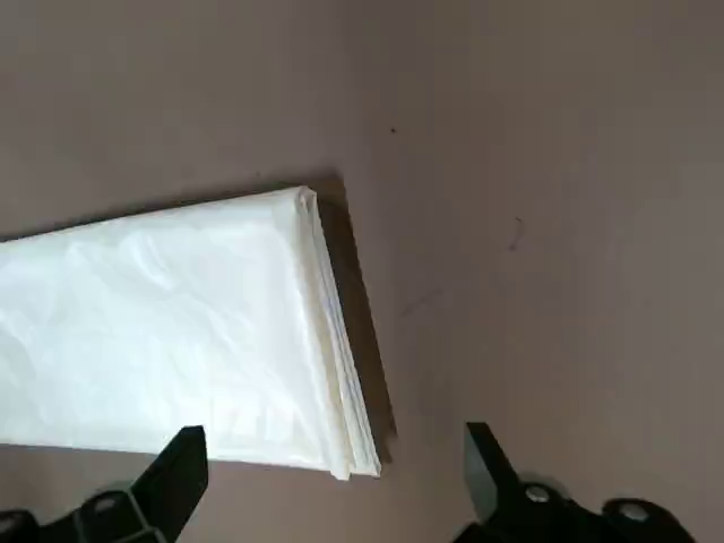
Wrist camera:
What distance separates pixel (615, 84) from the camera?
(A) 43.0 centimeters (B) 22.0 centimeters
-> B
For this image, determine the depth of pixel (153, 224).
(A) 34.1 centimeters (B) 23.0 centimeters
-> A
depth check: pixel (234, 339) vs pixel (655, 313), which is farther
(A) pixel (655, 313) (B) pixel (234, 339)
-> B
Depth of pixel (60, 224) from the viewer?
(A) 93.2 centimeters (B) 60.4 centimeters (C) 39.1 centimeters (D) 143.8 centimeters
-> C
